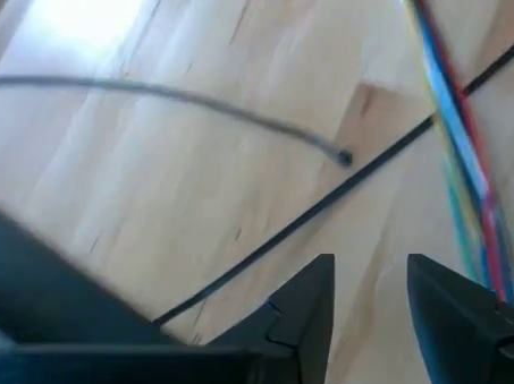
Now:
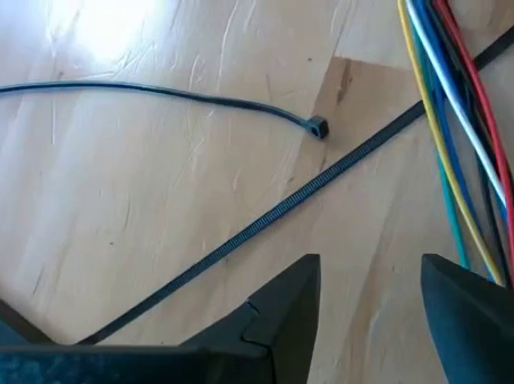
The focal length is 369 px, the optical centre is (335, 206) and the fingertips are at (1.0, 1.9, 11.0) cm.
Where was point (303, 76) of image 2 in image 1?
[334, 98]
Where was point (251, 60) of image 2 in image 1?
[292, 84]
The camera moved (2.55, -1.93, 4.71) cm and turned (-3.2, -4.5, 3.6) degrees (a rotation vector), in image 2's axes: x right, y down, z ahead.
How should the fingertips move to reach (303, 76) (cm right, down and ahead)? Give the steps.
Same point in image 1: (334, 98)
Lens distortion: small
With the camera's turn undone = (334, 98) rotated by (3.2, 4.5, -3.6) degrees = (356, 74)
Shift in x = 356 - 303 = 53 px
Pixels from centre = 356 - 335 = 21 px
Depth = (focal length * move right - pixels from centre * move ahead) / shift = (369 * 2.55 - 21 * 4.71) / 53 = (940.95 - 98.91) / 53 = 842.04 / 53 = 15.9 cm
Right of the camera = (x - centre x) * depth / focal length = (303 - 335) * 15.9 / 369 = -1.4 cm
Down from the camera = (y - centre y) * depth / focal length = (76 - 206) * 15.9 / 369 = -5.6 cm
Offset = (right, down, depth) - fingertips = (-1.4, -5.6, 15.9) - (1.0, 1.9, 11.0) = (-2.4, -7.5, 4.9) cm
Between the fingers? no
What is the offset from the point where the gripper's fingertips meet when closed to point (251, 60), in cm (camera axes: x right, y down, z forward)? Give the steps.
Same point in image 1: (292, 84)
Lens distortion: small
With the camera's turn undone = (292, 84) rotated by (3.2, 4.5, -3.6) degrees = (312, 64)
Shift in x = 312 - 251 = 61 px
Pixels from centre = 312 - 335 = -23 px
Depth = (focal length * move right - pixels from centre * move ahead) / shift = (369 * 2.55 - (-23) * 4.71) / 61 = (940.95 - (-108.33)) / 61 = 1049.28 / 61 = 17.2 cm
Right of the camera = (x - centre x) * depth / focal length = (251 - 335) * 17.2 / 369 = -3.9 cm
Down from the camera = (y - centre y) * depth / focal length = (60 - 206) * 17.2 / 369 = -6.8 cm
Offset = (right, down, depth) - fingertips = (-3.9, -6.8, 17.2) - (1.0, 1.9, 11.0) = (-4.9, -8.7, 6.2) cm
Between the fingers? no
